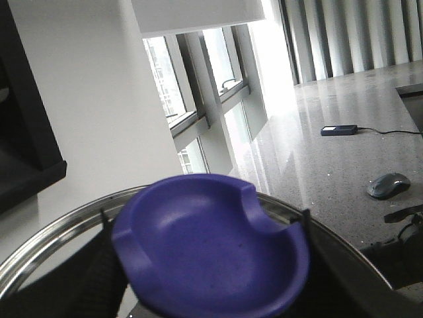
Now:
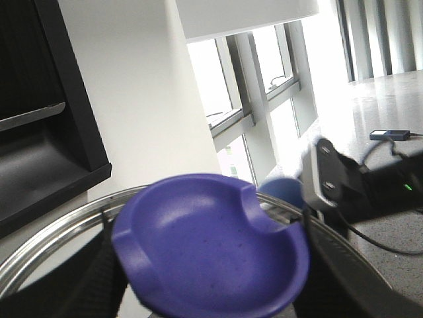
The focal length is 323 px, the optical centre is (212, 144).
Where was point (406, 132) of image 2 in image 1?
[354, 127]
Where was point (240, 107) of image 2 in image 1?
[194, 110]
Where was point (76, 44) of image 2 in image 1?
[20, 28]
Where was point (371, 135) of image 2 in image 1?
[322, 131]
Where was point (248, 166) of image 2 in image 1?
[205, 170]
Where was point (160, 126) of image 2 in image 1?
[117, 123]
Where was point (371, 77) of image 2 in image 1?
[314, 79]
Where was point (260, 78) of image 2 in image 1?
[212, 80]
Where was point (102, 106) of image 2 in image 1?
[52, 100]
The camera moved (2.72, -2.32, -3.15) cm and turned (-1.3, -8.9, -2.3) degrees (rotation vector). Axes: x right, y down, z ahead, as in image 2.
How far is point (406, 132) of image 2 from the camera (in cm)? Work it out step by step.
In image 1: (354, 127)
Lens distortion: small
Without the rotation = (354, 127) rotated by (1.3, 8.9, 2.3) degrees = (420, 125)
Shift in x = 420 − 406 = 14 px
Pixels from centre = 420 − 212 = 208 px
Depth = (focal length × move right − pixels from centre × move ahead) ÷ shift = (323 × 2.72 − 208 × (-3.15)) ÷ 14 = (878.56 − (-655.2)) ÷ 14 = 1533.76 ÷ 14 = 109.6 cm
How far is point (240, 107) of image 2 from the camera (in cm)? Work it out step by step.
In image 1: (194, 110)
Lens distortion: small
Without the rotation = (194, 110) rotated by (1.3, 8.9, 2.3) degrees = (246, 103)
Shift in x = 246 − 240 = 6 px, too small to triangulate
Depth by eye ≈ 171.2 cm
